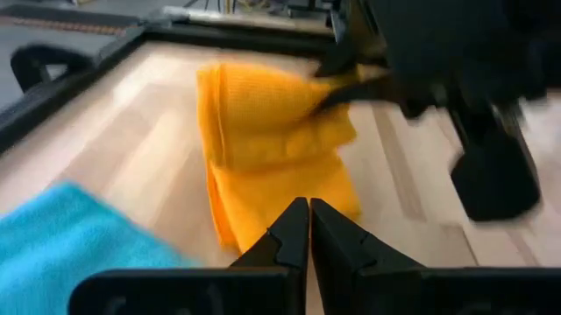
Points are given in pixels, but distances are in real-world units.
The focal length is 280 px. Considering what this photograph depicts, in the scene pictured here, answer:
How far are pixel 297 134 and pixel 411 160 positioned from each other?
0.137 meters

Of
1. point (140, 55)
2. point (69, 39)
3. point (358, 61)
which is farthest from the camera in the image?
point (69, 39)

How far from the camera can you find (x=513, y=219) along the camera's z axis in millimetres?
119

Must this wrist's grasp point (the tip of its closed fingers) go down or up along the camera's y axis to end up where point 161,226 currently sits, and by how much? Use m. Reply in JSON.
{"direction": "down", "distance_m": 0.027}

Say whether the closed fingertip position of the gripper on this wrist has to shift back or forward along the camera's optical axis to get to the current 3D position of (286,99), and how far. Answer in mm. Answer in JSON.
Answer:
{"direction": "forward", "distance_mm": 63}

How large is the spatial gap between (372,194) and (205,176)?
13.7 cm

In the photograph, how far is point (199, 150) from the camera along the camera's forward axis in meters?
0.255

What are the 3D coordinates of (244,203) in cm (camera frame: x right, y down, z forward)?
(-2.6, 2.9, 18.7)

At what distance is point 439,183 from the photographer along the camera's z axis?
9.76 inches

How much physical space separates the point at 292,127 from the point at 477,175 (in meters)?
0.106

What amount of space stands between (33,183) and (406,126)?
345mm

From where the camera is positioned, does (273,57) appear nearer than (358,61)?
No

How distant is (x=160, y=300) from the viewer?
0.116 ft

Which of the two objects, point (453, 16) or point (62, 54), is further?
point (62, 54)

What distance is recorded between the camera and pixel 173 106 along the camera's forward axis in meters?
0.305

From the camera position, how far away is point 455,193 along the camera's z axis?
0.788ft

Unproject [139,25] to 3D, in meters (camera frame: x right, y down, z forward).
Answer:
(-0.219, -0.206, 0.431)

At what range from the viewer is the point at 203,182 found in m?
0.227

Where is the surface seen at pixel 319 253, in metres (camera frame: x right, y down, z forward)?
(0.011, 0.029, 0.086)

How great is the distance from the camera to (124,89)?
323mm

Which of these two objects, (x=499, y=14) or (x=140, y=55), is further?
(x=140, y=55)

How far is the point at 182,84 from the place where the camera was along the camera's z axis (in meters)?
0.343

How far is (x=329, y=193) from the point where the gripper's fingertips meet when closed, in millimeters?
98

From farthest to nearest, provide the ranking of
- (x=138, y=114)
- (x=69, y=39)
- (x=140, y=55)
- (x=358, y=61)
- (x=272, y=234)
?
1. (x=69, y=39)
2. (x=140, y=55)
3. (x=138, y=114)
4. (x=358, y=61)
5. (x=272, y=234)

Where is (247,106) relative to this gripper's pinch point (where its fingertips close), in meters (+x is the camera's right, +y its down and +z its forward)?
(-0.031, -0.051, 0.057)

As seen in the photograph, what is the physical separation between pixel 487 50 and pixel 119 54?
1.360 ft

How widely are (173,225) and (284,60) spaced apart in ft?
0.993
